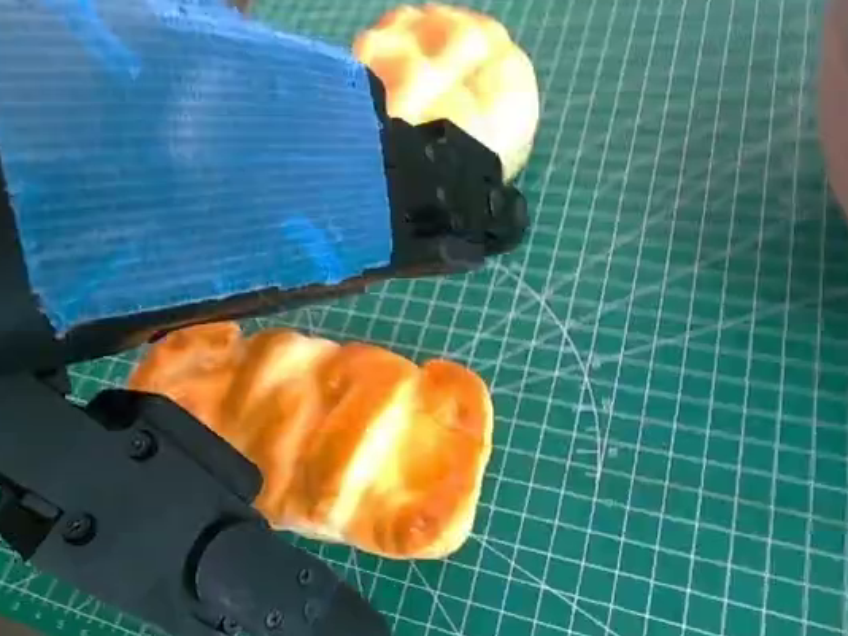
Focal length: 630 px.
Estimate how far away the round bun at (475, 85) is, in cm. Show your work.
Actual size ~ 7.1 cm
Edge pixels: (372, 27), (539, 121)
Size in pixels = sqrt((539 - 372)**2 + (121 - 27)**2) = 192 px
Depth = focal length * actual size / size in pixels = 630 * 7.1 / 192 = 23.3 cm
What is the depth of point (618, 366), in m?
0.207
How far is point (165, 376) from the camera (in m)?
0.188
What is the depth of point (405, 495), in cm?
16.3
